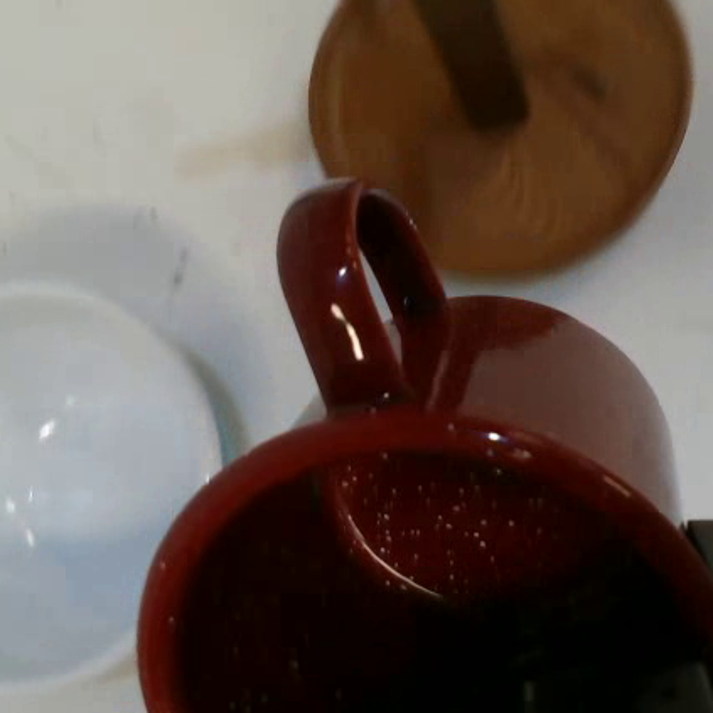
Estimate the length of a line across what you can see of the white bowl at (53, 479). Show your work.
Real size ≈ 13.0 cm
Edges: (90, 294), (90, 675)
Apparent size = 675 - 294 = 381 px
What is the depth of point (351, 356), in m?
0.135
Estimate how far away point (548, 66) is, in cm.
39.5
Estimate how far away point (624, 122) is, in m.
0.389
